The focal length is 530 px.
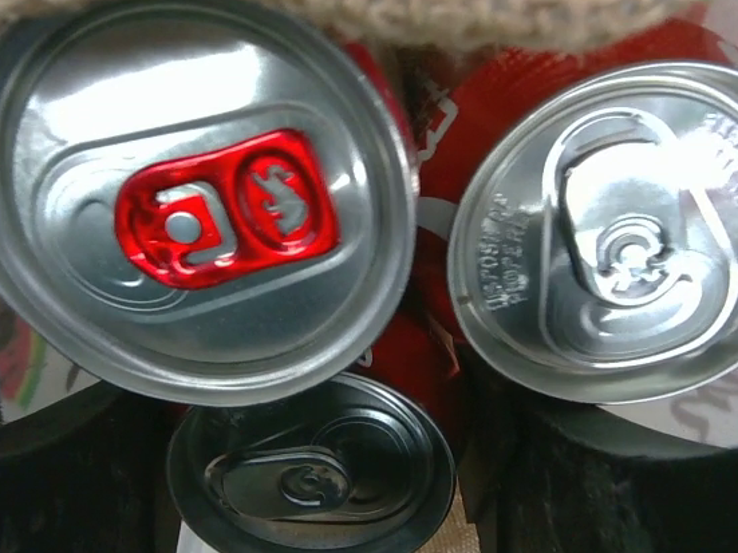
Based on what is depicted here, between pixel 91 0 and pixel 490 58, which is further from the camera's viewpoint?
pixel 490 58

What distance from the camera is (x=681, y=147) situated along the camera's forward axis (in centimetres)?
7.0

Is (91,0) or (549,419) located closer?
(91,0)

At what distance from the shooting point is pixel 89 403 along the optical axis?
0.09 metres

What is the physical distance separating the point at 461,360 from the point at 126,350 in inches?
2.36

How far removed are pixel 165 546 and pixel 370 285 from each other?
80 millimetres

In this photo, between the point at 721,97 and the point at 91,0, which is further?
the point at 721,97

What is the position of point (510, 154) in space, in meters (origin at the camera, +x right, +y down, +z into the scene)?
(0.019, -0.016, 0.070)

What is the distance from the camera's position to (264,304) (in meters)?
0.06

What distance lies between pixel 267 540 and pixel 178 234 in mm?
70

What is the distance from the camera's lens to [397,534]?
0.10 m

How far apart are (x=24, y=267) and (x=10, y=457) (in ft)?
0.09

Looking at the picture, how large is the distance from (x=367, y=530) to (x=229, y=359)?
0.176ft

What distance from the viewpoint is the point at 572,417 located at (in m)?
0.09

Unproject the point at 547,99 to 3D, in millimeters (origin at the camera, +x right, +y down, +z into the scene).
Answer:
(23, -22, 67)

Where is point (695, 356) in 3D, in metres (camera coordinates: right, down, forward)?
(0.051, 0.012, 0.083)

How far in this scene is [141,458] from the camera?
91 mm

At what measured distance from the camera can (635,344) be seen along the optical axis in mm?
82

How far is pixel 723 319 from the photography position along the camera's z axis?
8.0 centimetres

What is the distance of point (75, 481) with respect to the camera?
0.07m

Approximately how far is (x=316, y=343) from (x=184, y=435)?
0.139 ft
